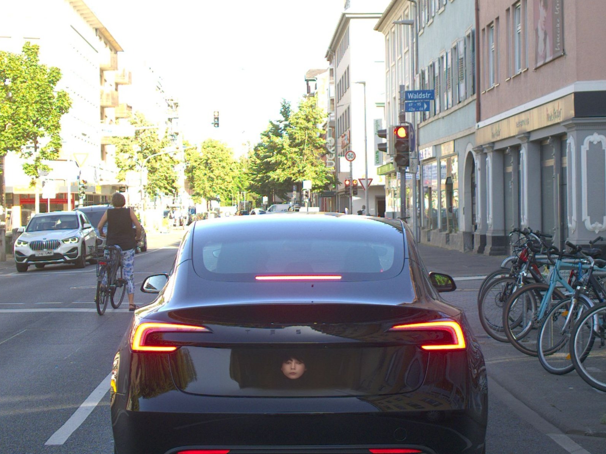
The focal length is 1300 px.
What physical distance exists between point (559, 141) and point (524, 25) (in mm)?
5481

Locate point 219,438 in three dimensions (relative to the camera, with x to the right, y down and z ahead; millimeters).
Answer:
(-365, 925, 5705)

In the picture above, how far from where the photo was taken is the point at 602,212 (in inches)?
1069

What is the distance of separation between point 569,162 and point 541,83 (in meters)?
2.90

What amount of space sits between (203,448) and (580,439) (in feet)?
11.6

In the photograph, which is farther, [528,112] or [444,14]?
[444,14]

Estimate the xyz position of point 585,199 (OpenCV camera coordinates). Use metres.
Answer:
(5.96, -0.57, 27.39)

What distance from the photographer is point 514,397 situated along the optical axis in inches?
408

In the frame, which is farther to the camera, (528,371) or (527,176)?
(527,176)

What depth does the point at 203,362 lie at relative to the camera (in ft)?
19.0

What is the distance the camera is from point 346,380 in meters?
5.78

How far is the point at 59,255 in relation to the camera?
112 ft

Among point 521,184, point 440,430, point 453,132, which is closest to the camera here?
point 440,430

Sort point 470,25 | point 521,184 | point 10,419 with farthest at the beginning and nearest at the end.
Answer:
point 470,25, point 521,184, point 10,419

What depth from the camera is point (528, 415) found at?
951 cm

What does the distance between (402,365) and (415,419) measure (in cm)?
29

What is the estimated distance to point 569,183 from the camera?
30.1 m

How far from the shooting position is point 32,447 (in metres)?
8.26

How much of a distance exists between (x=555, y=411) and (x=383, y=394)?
4122 millimetres

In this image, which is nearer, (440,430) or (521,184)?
(440,430)

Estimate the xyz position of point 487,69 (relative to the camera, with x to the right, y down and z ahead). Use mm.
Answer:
(5748, -4867, 40434)

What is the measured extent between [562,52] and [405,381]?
24829 millimetres

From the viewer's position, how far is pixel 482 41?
42013 mm
